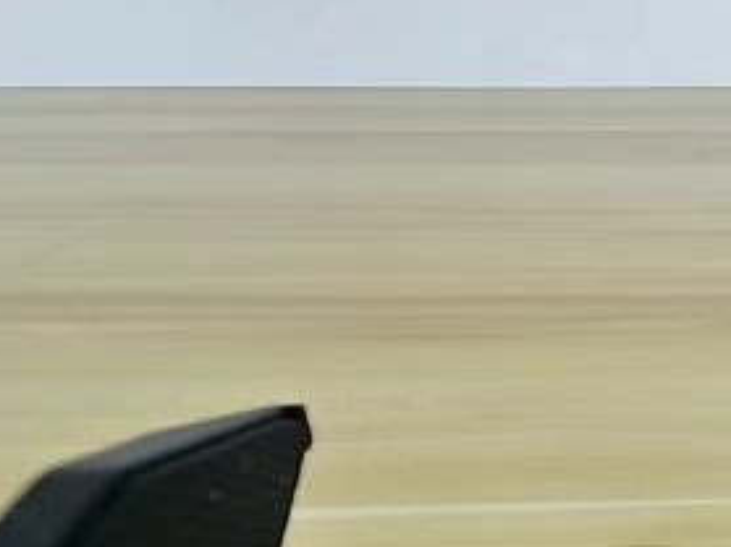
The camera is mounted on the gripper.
3D distance between the spot at pixel column 399, row 11 and the spot at pixel column 695, row 543 (inches) = 19.4
direct distance the spot at pixel column 598, row 333–the spot at pixel column 729, row 71 (inches) = 16.2
more remote of the spot at pixel column 729, row 71 and the spot at pixel column 129, row 367 = spot at pixel column 729, row 71
the spot at pixel column 168, row 446/the spot at pixel column 632, row 64 farther from lens = spot at pixel column 632, row 64
the spot at pixel column 695, row 543 depth estimate (inches) = 5.4
